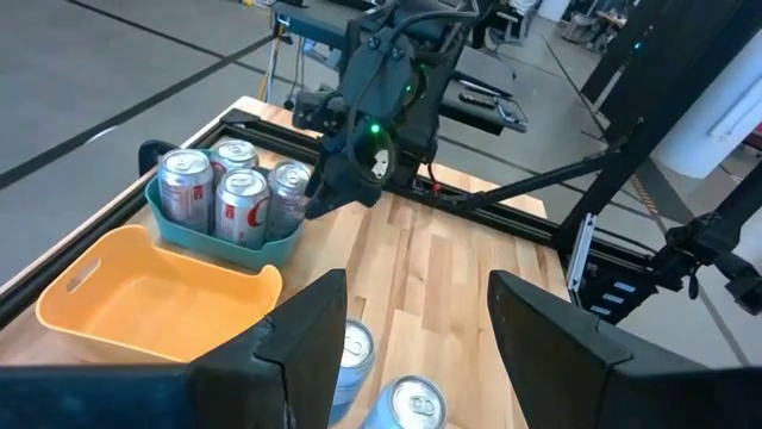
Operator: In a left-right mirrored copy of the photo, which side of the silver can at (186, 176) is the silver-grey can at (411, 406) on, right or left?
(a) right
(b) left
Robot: b
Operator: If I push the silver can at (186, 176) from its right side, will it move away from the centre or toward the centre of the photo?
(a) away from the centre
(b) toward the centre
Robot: a
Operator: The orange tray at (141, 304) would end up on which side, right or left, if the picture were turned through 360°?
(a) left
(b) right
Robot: a
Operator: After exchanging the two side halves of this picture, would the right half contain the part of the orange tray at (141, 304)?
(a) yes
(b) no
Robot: a
